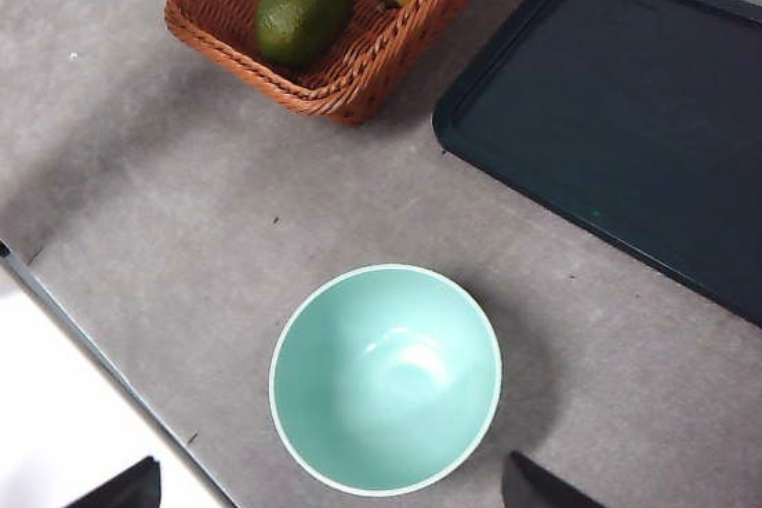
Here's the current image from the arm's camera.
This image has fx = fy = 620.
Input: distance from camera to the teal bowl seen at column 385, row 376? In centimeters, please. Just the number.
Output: 36.7
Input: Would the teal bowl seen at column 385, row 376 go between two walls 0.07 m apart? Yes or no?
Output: No.
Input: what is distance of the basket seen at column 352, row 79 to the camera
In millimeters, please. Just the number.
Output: 378
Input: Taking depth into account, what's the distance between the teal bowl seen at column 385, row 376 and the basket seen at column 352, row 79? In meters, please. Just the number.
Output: 0.180
